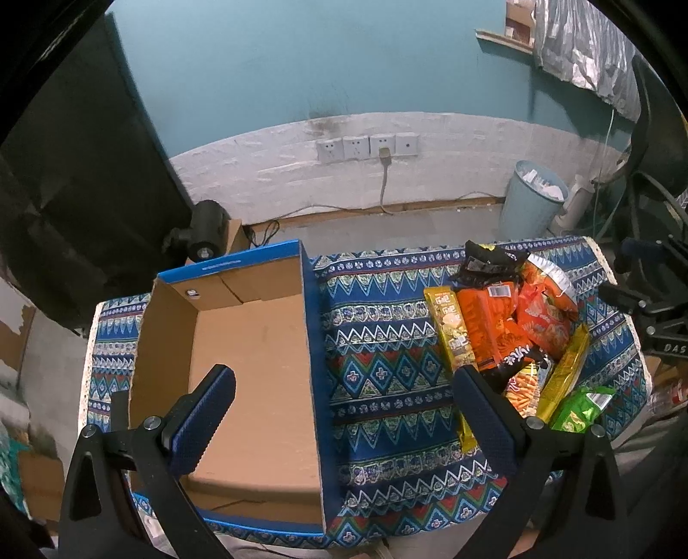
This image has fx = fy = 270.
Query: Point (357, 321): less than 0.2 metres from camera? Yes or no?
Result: No.
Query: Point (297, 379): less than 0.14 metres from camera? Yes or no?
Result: No.
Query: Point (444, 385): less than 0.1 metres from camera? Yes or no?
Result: No.
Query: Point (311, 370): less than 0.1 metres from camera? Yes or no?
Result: No.
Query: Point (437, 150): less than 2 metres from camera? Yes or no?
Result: Yes.
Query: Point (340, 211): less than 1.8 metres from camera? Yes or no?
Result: Yes.
